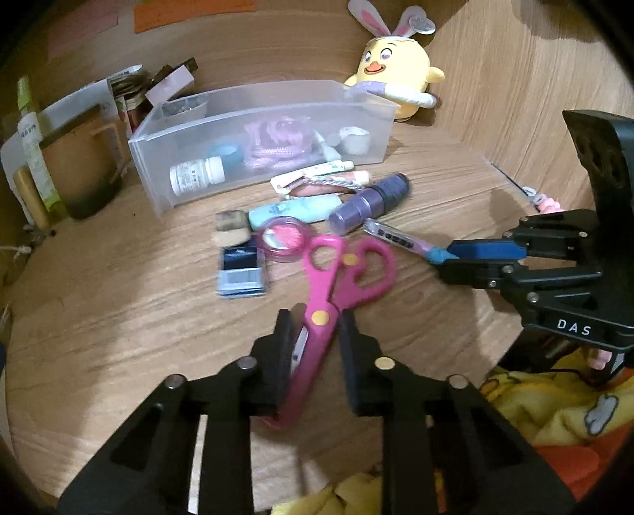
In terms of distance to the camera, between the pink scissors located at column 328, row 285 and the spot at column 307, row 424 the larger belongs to the pink scissors located at column 328, row 285.
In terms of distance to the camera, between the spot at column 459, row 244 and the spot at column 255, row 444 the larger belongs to the spot at column 459, row 244.
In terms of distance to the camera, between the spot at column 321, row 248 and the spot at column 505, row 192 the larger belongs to the spot at column 505, row 192.
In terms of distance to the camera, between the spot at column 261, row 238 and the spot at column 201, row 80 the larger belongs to the spot at column 201, row 80.
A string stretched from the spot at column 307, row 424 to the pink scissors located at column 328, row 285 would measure 7.8 cm.
